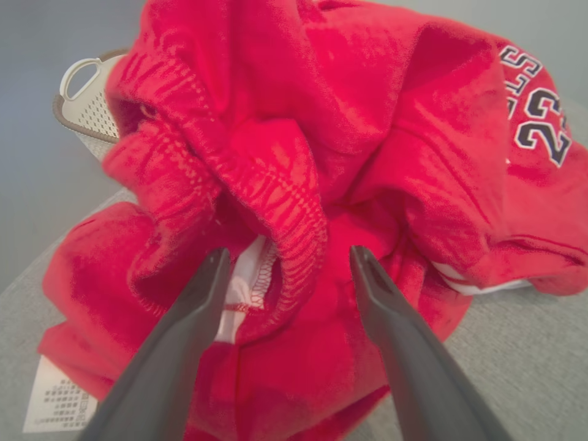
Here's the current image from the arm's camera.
Q1. How far away does the spot at column 515, row 79 sit from the point where this was shot?
A1. 5.6 inches

Q2. More than 2.3 inches between the camera and the spot at column 583, row 155? Write 1 for yes and 0 for no.
A2. 1

Q3. Find the distance between the spot at column 552, row 365 and the spot at column 586, row 297.
A3. 1.8 inches

Q4. From this vantage point, how far off is the spot at column 376, row 418?
A4. 4.6 inches

Q5. Does the spot at column 581, row 351 lie beyond 11 inches of the camera? Write 1 for yes and 0 for no.
A5. 0

Q6. What depth does the camera see the spot at column 555, row 177 at?
A6. 5.3 inches

